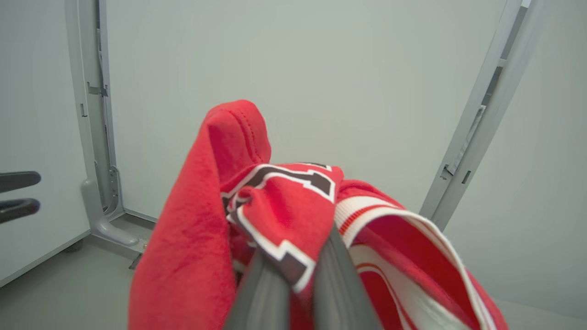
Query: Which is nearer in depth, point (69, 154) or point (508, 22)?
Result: Point (508, 22) is in front.
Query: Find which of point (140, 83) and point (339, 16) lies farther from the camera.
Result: Point (140, 83) is more distant.
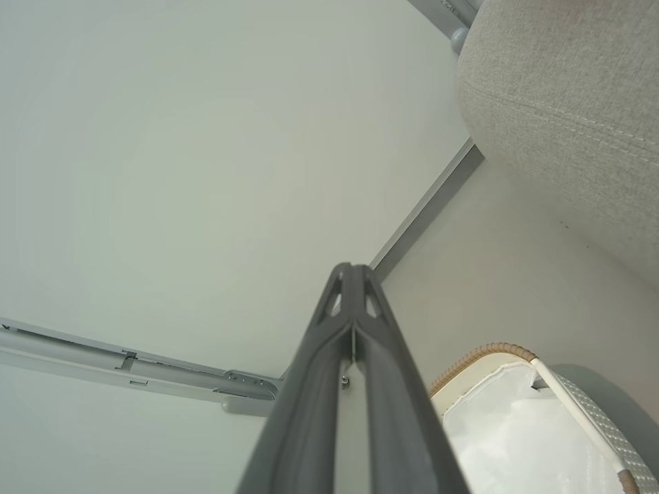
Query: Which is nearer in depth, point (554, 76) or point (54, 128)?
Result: Point (554, 76) is in front.
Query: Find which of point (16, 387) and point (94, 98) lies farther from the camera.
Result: Point (16, 387) is more distant.
